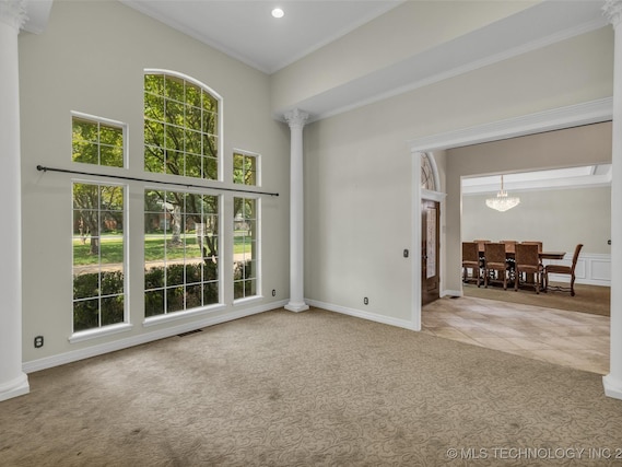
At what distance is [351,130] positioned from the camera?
4981 mm

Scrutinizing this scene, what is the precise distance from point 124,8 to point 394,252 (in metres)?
4.63

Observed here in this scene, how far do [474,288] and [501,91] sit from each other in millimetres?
5291

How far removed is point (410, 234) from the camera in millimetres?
4355

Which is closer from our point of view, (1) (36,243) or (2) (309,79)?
(1) (36,243)

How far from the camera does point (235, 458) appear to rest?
1837 mm

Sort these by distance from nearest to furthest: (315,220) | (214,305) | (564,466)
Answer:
(564,466), (214,305), (315,220)

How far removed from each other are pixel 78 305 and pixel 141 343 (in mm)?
838

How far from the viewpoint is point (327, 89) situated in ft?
14.4

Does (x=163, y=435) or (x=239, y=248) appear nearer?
(x=163, y=435)

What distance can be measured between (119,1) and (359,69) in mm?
2973

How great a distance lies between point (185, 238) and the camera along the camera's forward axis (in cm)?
416

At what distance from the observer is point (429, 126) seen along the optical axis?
417 cm

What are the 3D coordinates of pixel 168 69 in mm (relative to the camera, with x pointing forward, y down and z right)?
(3923, -2171, -1885)

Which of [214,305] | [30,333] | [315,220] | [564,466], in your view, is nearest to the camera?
[564,466]

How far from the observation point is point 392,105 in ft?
14.8

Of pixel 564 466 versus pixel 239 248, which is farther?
pixel 239 248

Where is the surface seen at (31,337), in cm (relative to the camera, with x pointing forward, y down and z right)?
(282, 101, -273)

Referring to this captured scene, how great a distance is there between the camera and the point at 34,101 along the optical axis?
112 inches

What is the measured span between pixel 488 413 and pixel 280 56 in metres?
5.13

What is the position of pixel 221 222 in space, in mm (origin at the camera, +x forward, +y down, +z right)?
(4519, -166, -1361)

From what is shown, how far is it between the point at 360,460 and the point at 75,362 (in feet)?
9.90

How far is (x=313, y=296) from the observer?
218 inches
